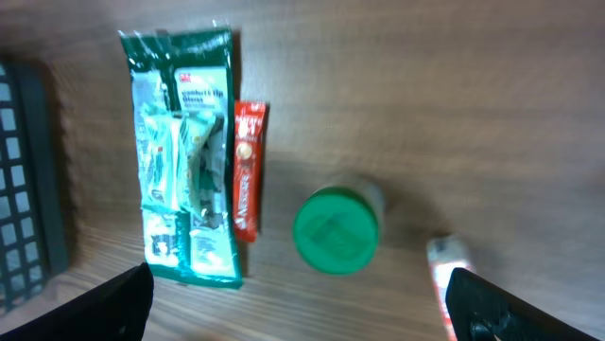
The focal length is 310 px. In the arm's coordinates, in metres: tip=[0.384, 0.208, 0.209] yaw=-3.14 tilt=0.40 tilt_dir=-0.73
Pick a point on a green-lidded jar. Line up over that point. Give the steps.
Green-lidded jar: pixel (338, 219)
Where the gripper would land: (367, 171)
Offset right in the picture ~ -0.012 m
Offset up in the picture ~ -0.023 m
Picture right, in the arm's axes = (cos(yaw), sin(yaw)) = (cos(-3.14), sin(-3.14)) = (-1.000, -0.002)
Picture up, in the arm's axes = (-sin(yaw), cos(yaw)) = (0.002, -1.000)
Move = offset right * picture right + offset up * picture up = -0.012 * (-1.000, -0.002) + (-0.023) * (0.002, -1.000) = (0.012, 0.023) m
Goal = tip + move = (0.384, 0.208) + (0.012, 0.023) = (0.396, 0.231) m
Length of the move = sqrt(0.012**2 + 0.023**2) = 0.026 m
Lined up before moving (within 0.02 m)? 0.026 >= 0.02, so no
